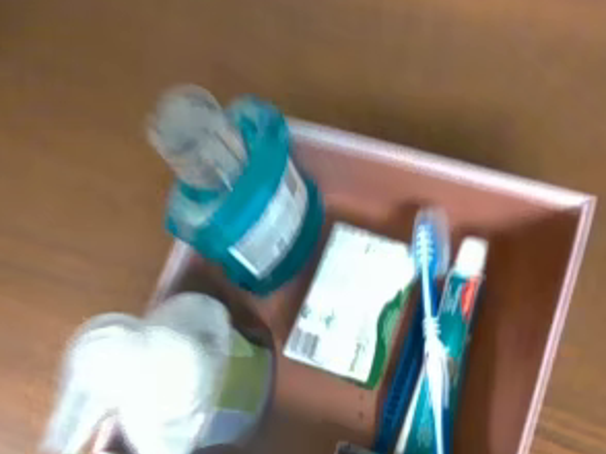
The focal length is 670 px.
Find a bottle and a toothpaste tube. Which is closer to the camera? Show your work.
Bottle: at (246, 201), depth ≈ 31.7 cm
Toothpaste tube: at (417, 450), depth ≈ 37.8 cm
Compare the depths: 31.7 < 37.8
Answer: bottle
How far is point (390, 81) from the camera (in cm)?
45.7
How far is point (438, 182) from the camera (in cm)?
35.4
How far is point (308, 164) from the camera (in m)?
0.389
